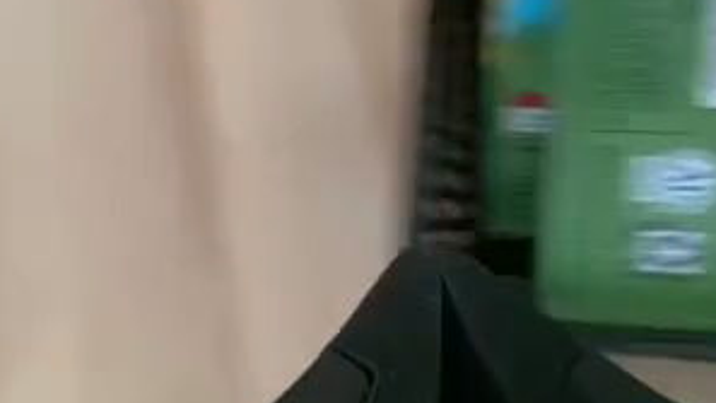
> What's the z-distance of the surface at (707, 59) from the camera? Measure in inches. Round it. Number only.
5
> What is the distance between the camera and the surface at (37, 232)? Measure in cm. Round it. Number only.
22
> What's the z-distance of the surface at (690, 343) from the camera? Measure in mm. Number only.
141
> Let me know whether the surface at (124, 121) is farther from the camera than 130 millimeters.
yes
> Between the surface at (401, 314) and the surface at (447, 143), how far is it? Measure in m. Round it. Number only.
0.08
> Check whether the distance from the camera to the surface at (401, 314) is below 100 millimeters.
yes
